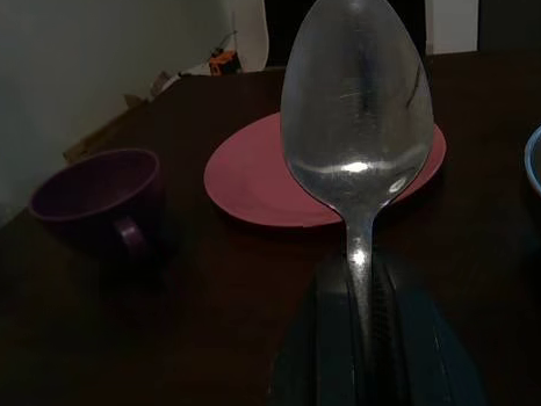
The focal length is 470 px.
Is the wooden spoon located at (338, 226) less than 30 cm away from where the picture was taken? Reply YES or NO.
This photo doesn't show any wooden spoon.
Estimate depth: the spoon located at (358, 91).
Maybe 13.1 cm.
